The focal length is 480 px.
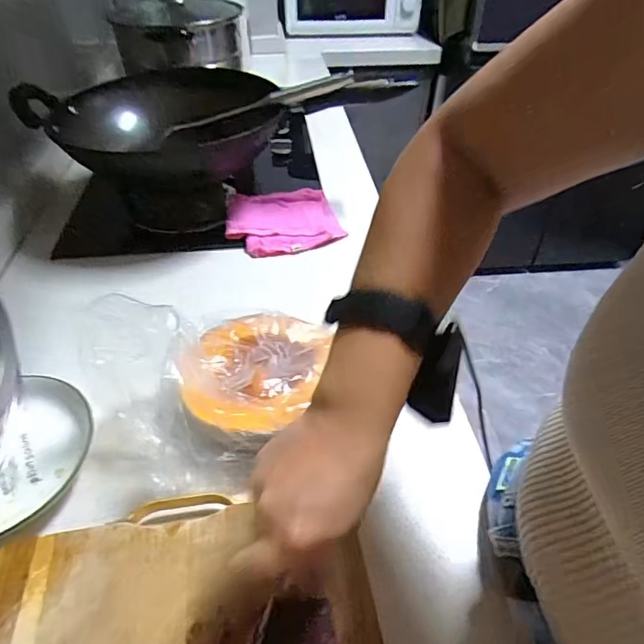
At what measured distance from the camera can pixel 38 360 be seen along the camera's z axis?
0.69 meters

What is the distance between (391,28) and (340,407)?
68.99 inches

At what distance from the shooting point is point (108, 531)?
0.38 m

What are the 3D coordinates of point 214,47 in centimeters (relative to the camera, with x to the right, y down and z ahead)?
(-23.0, -58.5, 103.3)

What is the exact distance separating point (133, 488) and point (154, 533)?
0.07m

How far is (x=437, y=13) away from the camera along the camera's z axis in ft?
4.90

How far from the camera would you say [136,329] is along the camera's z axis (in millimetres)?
751

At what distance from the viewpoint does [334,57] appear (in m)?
1.62

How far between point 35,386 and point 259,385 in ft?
0.82

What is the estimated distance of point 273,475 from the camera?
27.7 cm

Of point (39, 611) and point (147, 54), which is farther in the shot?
point (147, 54)

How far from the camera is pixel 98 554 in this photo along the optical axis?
366 millimetres

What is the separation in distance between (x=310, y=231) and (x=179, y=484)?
418 mm

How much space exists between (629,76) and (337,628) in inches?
15.14

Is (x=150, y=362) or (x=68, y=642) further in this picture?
(x=150, y=362)

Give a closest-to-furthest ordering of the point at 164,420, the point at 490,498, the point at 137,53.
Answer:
the point at 490,498 → the point at 164,420 → the point at 137,53

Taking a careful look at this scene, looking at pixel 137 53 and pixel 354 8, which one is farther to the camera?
pixel 354 8

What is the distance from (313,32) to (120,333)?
57.70 inches

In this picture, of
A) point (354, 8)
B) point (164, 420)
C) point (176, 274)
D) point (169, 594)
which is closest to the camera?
point (169, 594)

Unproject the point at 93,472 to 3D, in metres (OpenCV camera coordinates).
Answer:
(-0.214, 0.141, 0.443)

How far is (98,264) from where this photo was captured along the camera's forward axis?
707mm

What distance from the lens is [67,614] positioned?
0.33 metres

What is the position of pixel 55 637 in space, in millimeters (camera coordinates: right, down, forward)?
(-183, 217, 323)
